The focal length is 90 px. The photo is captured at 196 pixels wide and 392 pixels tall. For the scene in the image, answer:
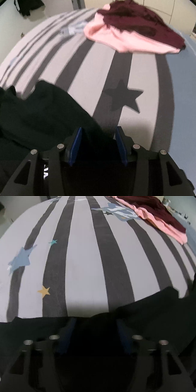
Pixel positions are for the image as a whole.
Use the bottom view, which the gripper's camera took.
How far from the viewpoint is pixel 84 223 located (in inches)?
7.95

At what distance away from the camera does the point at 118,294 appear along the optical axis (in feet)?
0.473

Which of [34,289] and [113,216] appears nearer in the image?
[34,289]

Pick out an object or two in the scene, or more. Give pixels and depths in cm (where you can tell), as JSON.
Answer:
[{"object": "pink garment", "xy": [166, 226]}, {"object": "striped bed sheet", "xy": [83, 263], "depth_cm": 16.0}, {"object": "black garment", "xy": [158, 310], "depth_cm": 12.7}]

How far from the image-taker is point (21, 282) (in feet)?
0.481

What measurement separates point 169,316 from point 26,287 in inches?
10.45

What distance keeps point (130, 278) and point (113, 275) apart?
29 mm

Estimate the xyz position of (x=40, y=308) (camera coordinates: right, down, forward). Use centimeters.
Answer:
(-9.6, 2.4, 13.5)

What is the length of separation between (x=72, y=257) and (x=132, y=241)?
0.143m

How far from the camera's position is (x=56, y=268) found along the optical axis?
157 mm

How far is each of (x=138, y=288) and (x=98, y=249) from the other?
0.107 m

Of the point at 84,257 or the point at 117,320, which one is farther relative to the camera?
the point at 84,257

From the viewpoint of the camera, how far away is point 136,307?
0.434 feet

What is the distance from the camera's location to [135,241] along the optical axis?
186 millimetres

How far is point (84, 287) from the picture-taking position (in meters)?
0.147

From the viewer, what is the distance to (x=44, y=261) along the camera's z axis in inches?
6.34

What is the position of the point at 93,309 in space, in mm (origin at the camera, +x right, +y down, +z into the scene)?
(-6, 23, 137)

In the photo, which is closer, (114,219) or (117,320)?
(117,320)
